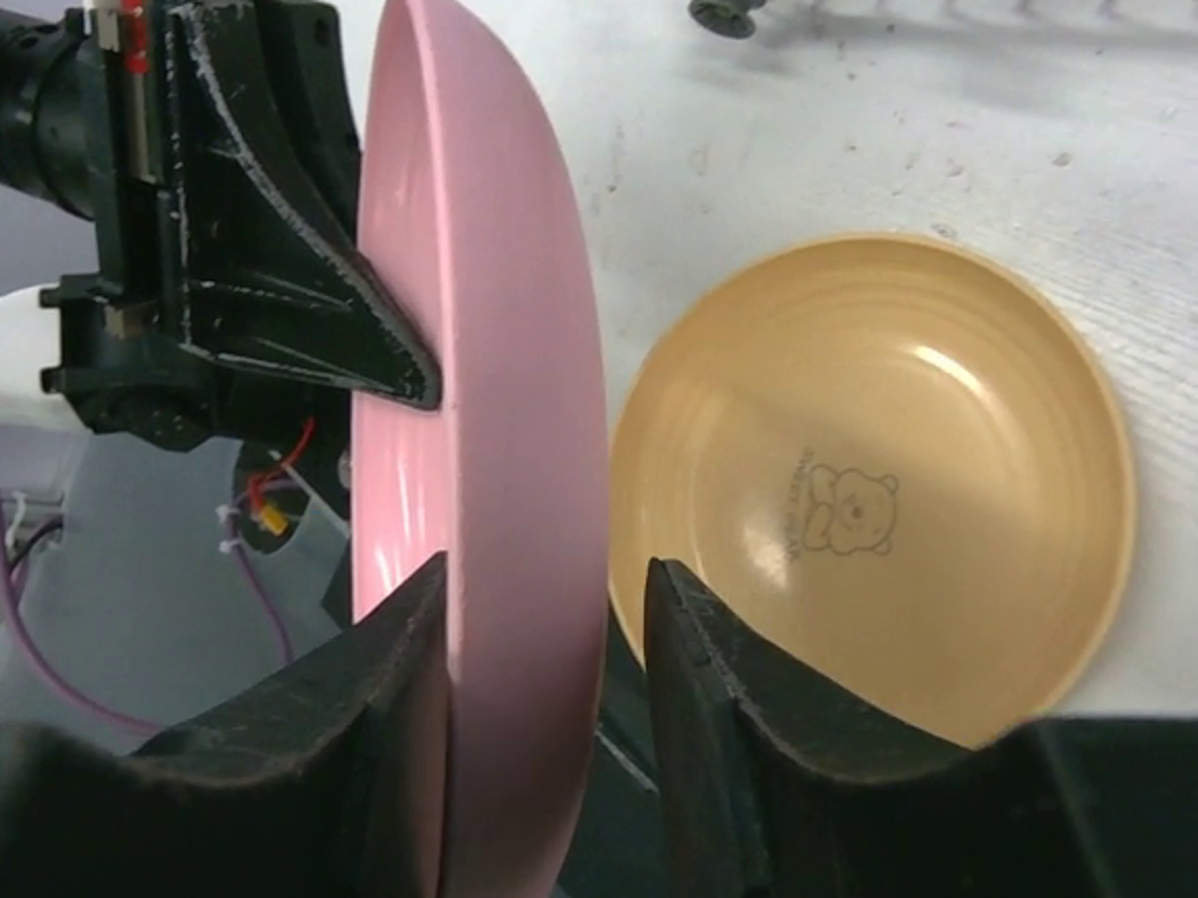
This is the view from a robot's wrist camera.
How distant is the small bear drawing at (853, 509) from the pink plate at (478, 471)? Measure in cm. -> Approximately 26.2 centimeters.
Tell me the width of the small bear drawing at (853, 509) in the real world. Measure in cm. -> Approximately 3.2 centimeters.
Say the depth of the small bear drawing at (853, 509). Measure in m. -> Approximately 0.345 meters.
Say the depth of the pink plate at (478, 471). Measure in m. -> Approximately 0.112 meters.
